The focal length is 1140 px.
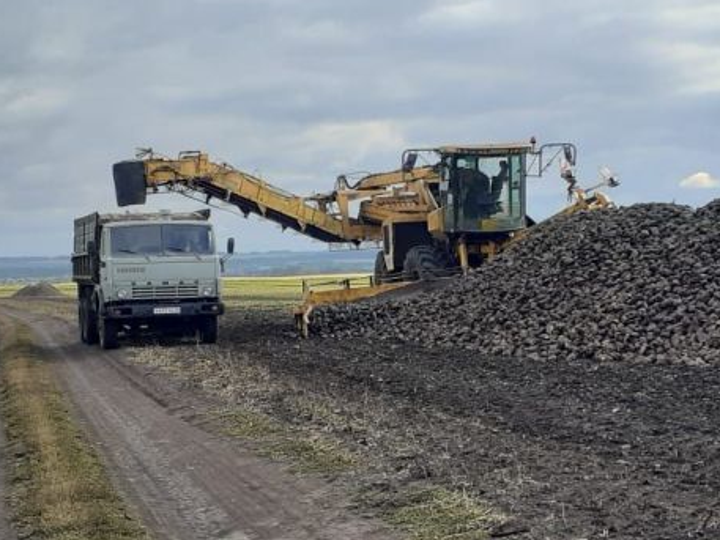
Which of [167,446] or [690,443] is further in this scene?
[167,446]

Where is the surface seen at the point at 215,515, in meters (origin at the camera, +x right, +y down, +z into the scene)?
(-1.14, 1.93, 8.99)

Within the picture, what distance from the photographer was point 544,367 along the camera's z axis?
681 inches

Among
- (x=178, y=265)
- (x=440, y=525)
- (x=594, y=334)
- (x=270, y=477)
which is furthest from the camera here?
(x=178, y=265)

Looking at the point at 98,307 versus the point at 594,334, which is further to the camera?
the point at 98,307

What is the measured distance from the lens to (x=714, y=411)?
12.1m

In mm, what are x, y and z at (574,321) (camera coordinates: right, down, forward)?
(3661, 888, 19454)

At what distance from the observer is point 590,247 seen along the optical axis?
22.4 m

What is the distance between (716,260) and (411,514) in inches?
476

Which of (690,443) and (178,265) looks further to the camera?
(178,265)

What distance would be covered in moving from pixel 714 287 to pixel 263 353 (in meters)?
8.81

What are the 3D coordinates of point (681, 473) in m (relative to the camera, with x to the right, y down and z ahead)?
(2.59, 1.64, 9.16)

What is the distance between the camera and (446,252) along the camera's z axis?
27.5 metres

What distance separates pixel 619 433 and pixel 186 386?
833 centimetres

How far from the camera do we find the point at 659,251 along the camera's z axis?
20603 millimetres

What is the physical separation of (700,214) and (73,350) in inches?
586

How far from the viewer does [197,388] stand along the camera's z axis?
1738 centimetres

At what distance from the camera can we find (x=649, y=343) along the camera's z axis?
1733cm

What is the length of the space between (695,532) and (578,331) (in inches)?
462

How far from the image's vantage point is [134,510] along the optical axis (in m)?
9.18

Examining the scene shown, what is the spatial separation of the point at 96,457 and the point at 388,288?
1438 cm

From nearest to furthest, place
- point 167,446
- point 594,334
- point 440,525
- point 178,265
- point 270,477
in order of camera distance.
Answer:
point 440,525 < point 270,477 < point 167,446 < point 594,334 < point 178,265

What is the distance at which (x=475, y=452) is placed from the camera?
1058cm
